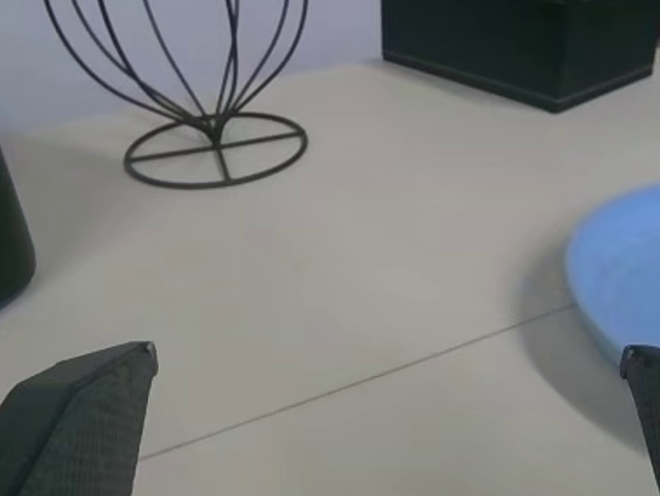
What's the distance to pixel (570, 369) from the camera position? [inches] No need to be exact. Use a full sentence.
From where the picture was taken, pixel (570, 369) is about 10 in away.

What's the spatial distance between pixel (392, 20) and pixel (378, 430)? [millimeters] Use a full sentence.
The distance from pixel (392, 20) to pixel (378, 430) is 462 mm.

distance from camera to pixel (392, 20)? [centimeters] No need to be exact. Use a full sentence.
Measured from the camera, pixel (392, 20) is 62 cm away.

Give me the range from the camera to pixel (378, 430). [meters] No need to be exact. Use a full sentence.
The distance between the lens and pixel (378, 430) is 0.25 m.

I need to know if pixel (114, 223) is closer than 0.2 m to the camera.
No

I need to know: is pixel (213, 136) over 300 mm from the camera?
Yes

